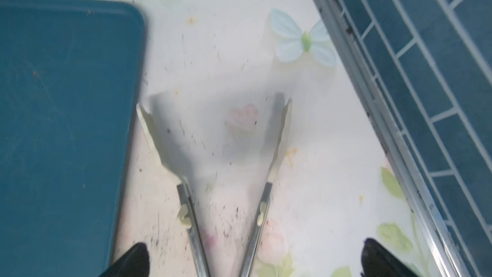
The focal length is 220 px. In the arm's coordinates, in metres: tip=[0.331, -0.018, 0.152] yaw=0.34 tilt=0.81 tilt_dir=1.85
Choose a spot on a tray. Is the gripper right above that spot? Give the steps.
Tray: at (38, 126)
Spot straight below the gripper: (239, 228)
Gap right in the picture ≈ -0.216 m
Gap up in the picture ≈ 0.095 m
Picture right, in the arm's axes = (cos(yaw), sin(yaw)) = (cos(0.34), sin(0.34)) = (0.943, 0.333)
Picture up, in the arm's axes = (-sin(yaw), cos(yaw)) = (-0.333, 0.943)
Move = gap right × picture right + gap up × picture up = -0.216 × (0.943, 0.333) + 0.095 × (-0.333, 0.943) = (-0.235, 0.018) m
New position = tip + move = (0.331, -0.018) + (-0.235, 0.018) = (0.096, 0.000) m
Distance to move = √((-0.235)² + 0.018²) = 0.236 m
Lined up (within 0.02 m)? 0.236 ≥ 0.02, so no
